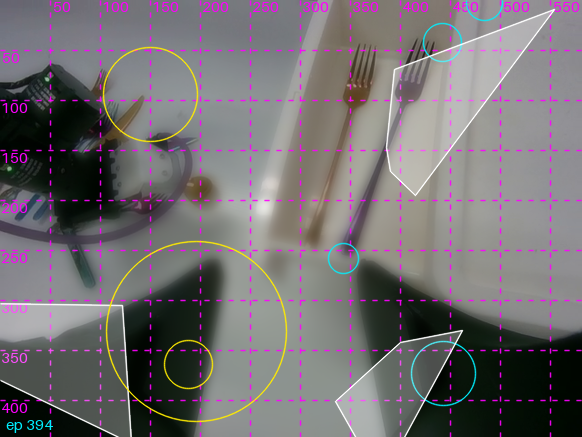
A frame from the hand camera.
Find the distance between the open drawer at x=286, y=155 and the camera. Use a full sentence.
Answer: The open drawer at x=286, y=155 is at a depth of 10 inches.
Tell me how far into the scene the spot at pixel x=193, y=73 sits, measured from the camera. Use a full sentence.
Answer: Along the camera's viewing axis, the spot at pixel x=193, y=73 is 23 inches out.
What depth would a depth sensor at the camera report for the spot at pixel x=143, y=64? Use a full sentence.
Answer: Relative to the camera, the spot at pixel x=143, y=64 sits at a depth of 23 inches.
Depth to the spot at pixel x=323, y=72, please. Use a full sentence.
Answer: The spot at pixel x=323, y=72 appears at a camera distance of 12 inches.
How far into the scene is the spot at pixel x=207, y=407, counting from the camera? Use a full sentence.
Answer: The spot at pixel x=207, y=407 sits 16 inches from the camera.
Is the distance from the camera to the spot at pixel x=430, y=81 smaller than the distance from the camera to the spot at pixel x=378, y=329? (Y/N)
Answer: N.
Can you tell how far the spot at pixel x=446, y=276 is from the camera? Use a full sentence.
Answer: From the viewpoint of this photo, the spot at pixel x=446, y=276 is 8 inches away.
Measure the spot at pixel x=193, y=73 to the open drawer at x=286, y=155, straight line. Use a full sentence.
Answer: As the crow flies, the spot at pixel x=193, y=73 to the open drawer at x=286, y=155 is 16 inches.
